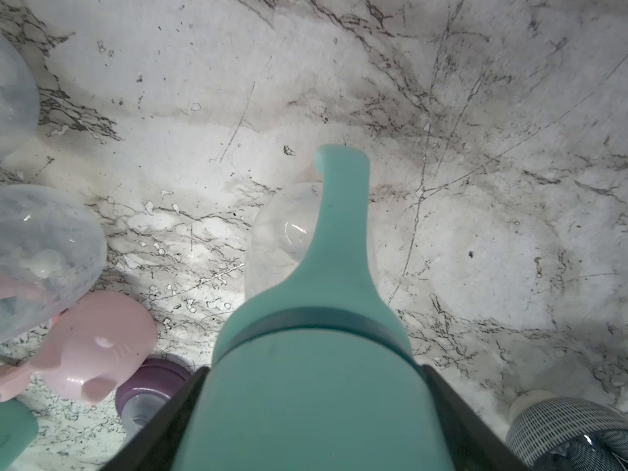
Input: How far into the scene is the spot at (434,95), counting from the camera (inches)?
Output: 6.9
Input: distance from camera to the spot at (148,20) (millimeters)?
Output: 157
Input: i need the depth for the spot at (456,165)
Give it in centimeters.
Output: 19.1
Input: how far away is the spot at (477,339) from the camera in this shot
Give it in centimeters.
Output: 24.6
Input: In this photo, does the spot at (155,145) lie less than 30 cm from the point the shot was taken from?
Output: Yes.
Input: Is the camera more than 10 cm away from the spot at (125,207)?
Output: Yes.
